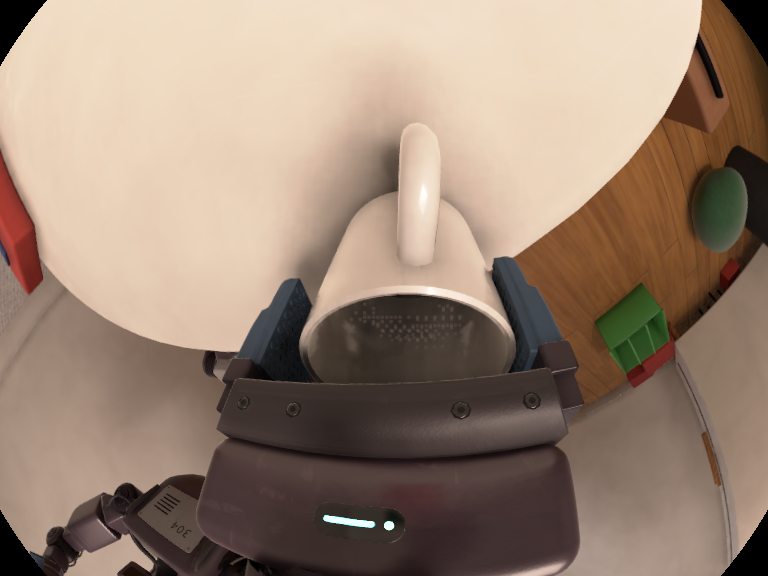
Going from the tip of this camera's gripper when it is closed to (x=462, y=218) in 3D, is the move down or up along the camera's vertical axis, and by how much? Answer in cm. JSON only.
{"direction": "up", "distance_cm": 4.0}

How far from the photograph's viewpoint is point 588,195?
0.416ft

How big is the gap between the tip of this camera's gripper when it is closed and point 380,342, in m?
0.03

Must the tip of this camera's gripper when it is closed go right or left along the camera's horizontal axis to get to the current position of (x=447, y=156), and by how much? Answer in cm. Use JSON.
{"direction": "right", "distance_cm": 2.4}

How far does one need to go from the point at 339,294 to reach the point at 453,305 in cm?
9.1

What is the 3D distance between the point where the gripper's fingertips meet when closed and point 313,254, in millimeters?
65

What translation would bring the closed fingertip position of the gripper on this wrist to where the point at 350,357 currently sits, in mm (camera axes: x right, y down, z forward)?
(-23, 29, -6)

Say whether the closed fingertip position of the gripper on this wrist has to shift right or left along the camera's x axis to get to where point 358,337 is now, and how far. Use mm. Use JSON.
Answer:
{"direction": "left", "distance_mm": 20}

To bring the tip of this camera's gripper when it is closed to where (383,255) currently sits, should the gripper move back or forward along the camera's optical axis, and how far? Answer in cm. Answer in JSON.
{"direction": "back", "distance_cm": 5.0}

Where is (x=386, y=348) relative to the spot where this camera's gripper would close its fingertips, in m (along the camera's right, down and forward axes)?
(-0.006, 0.028, 0.010)

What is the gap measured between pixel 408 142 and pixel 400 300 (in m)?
0.12

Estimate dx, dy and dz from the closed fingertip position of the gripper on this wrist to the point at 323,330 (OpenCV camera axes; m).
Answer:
(-0.033, 0.013, -0.021)

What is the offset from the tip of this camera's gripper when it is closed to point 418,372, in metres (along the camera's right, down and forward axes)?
(0.011, 0.038, -0.001)

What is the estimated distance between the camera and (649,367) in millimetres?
1207

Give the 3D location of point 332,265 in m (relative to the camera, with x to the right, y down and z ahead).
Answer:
(-0.020, -0.009, 0.101)

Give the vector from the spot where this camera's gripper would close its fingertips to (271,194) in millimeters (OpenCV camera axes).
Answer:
(-71, -58, 6)

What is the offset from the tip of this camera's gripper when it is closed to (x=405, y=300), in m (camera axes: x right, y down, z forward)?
(0.007, 0.003, 0.040)

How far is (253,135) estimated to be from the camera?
0.375 feet

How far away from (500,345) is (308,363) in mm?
73

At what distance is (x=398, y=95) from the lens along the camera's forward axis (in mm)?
101
